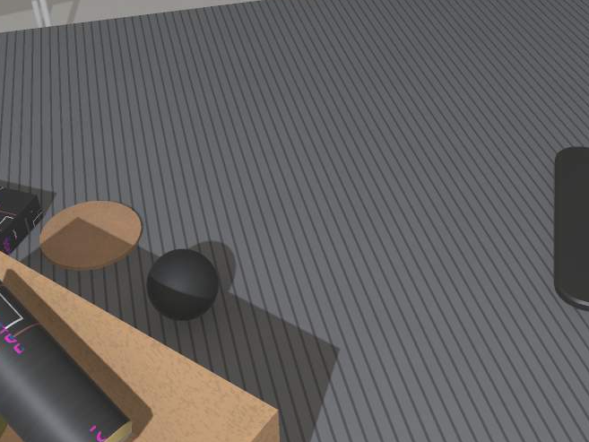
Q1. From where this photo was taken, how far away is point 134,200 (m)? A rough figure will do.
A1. 0.77

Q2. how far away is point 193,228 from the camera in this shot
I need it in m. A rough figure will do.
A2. 0.74

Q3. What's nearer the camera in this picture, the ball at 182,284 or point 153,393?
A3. point 153,393

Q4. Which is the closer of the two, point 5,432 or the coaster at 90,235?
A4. point 5,432

